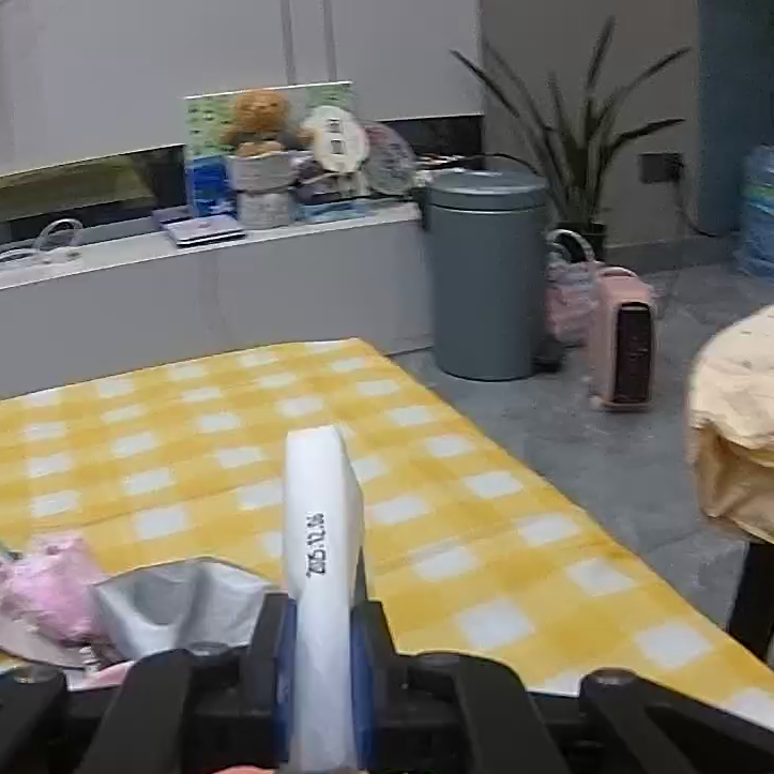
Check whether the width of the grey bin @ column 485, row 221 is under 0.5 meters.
Yep.
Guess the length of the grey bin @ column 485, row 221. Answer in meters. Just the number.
0.41
